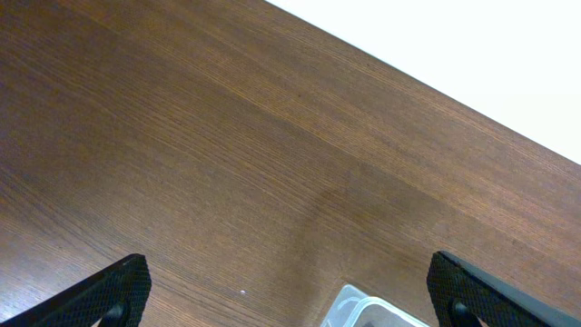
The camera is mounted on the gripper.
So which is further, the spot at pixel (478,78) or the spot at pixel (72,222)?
the spot at pixel (478,78)
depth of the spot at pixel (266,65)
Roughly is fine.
about 17 inches
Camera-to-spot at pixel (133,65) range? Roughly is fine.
about 16 inches
